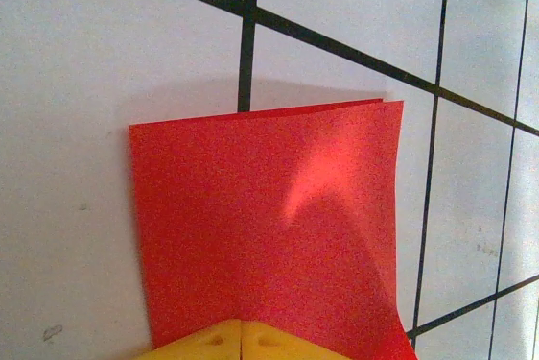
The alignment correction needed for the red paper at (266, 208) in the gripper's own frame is 0.7 cm to the right and 2.9 cm up.
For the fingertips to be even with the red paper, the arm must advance 1.5 cm.
